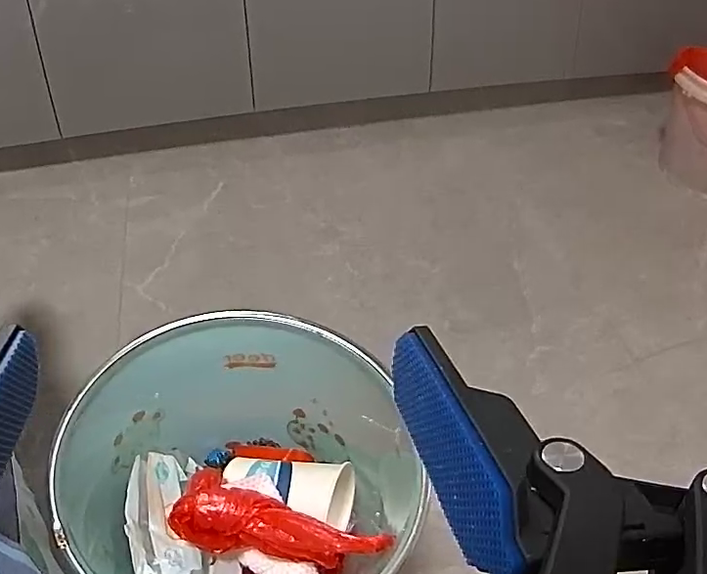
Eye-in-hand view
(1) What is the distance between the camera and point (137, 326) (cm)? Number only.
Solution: 92.0
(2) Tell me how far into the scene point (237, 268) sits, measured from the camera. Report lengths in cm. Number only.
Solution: 102.7
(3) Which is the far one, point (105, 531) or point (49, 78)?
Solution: point (49, 78)
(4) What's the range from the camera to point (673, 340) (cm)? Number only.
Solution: 92.4
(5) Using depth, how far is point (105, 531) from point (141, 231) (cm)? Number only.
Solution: 80.6
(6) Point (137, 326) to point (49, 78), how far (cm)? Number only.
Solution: 56.5
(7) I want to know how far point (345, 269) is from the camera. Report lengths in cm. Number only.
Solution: 103.5
